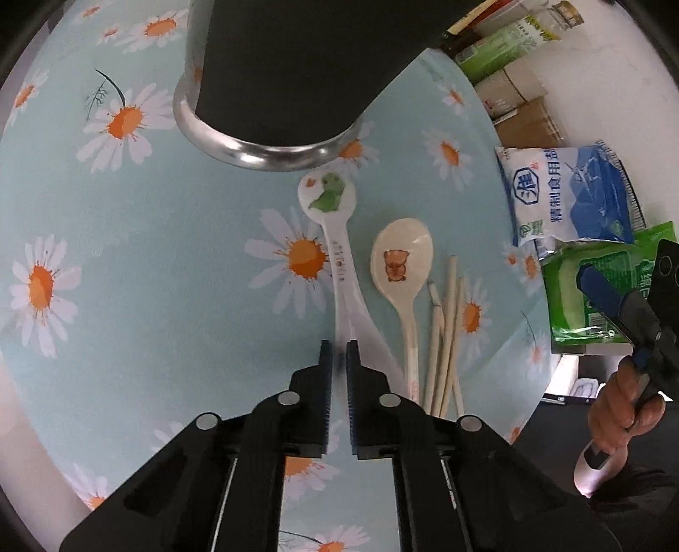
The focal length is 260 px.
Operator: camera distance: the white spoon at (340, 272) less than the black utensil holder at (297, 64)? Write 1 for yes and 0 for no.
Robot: 0
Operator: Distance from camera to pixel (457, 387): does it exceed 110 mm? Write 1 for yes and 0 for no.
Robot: 1
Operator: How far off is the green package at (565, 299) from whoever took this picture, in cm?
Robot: 23.8
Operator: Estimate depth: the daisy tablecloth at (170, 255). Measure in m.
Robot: 0.099
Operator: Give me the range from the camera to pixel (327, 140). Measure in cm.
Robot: 12.8
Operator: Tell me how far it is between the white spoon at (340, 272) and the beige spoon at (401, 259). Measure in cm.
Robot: 4.0
